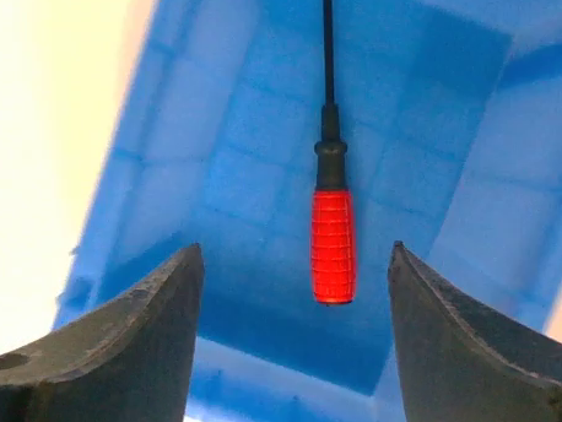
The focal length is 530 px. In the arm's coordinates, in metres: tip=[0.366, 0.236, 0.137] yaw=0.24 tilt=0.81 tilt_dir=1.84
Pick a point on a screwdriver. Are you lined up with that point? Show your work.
Screwdriver: pixel (330, 207)
Spot straight below the gripper: (305, 210)
Gap right in the picture ≈ 0.013 m
Gap up in the picture ≈ 0.003 m
Picture right, in the arm's axes = (cos(yaw), sin(yaw)) = (cos(0.24), sin(0.24)) = (0.971, 0.238)
Picture up, in the arm's axes = (-sin(yaw), cos(yaw)) = (-0.238, 0.971)
Move = gap right × picture right + gap up × picture up = 0.013 × (0.971, 0.238) + 0.003 × (-0.238, 0.971) = (0.012, 0.006) m
Goal = tip + move = (0.366, 0.236) + (0.012, 0.006) = (0.378, 0.242) m
Length of the move = √(0.012² + 0.006²) = 0.013 m
Lined up (within 0.02 m)? 0.013 < 0.02, so yes
